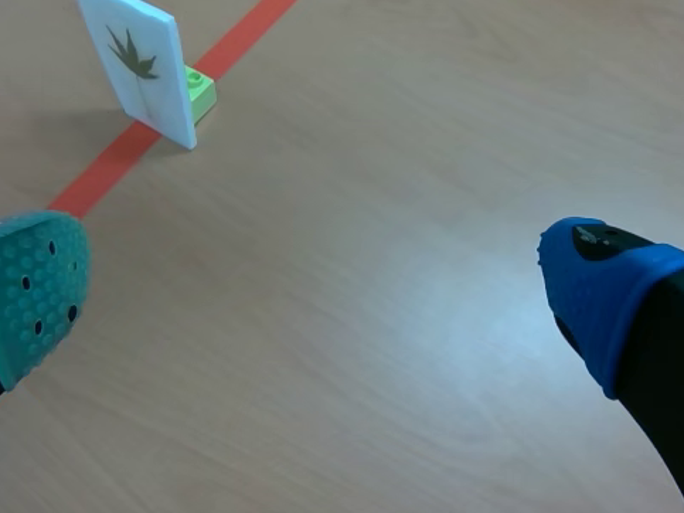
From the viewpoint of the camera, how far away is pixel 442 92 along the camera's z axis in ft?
1.183

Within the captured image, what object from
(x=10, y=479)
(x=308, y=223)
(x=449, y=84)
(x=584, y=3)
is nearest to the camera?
(x=10, y=479)

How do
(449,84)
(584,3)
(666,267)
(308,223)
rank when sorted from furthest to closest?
(584,3) > (449,84) > (308,223) > (666,267)

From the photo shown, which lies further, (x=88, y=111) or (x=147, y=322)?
(x=88, y=111)

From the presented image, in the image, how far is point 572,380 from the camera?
290 millimetres

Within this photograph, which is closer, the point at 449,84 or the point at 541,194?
the point at 541,194

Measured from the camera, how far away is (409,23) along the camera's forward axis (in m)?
0.383

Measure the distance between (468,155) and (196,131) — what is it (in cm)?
16.9

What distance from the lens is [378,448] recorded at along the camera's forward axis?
27.3cm

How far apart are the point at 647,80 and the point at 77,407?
0.410 metres

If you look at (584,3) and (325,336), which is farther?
(584,3)

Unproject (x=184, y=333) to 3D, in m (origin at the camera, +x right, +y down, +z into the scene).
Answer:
(-0.080, 0.039, 0.290)

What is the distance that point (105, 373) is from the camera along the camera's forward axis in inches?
11.02

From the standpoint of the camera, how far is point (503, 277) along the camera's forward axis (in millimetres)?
311

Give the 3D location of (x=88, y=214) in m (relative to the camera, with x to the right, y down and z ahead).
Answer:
(-0.141, -0.024, 0.312)

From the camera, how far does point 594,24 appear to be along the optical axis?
393mm

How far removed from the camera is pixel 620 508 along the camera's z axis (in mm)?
267

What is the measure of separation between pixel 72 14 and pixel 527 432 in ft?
1.252

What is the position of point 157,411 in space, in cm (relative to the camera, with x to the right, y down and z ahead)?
(-8.8, 7.4, 27.5)

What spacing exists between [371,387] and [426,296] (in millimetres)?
58

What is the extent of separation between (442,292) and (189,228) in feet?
0.477

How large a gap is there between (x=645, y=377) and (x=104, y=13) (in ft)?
0.884

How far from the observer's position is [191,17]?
1.225ft
